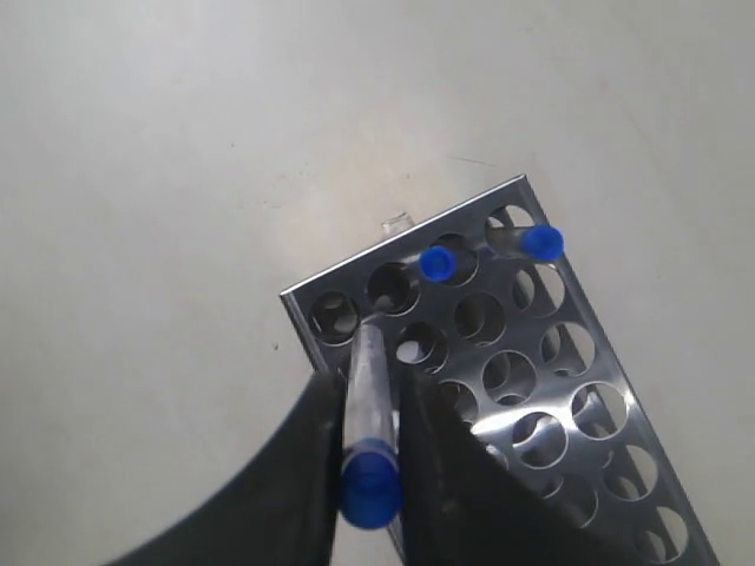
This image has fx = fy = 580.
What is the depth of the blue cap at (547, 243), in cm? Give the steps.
Actual span: about 1.5 cm
Opposite edges: (518, 243), (563, 243)
Span in pixels = 563 - 518 = 45 px
Depth = focal length * actual span / span in pixels = 580 * 1.5 / 45 = 19.3 cm
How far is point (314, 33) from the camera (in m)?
0.319
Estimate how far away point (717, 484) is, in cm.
31.4
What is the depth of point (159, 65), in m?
0.315
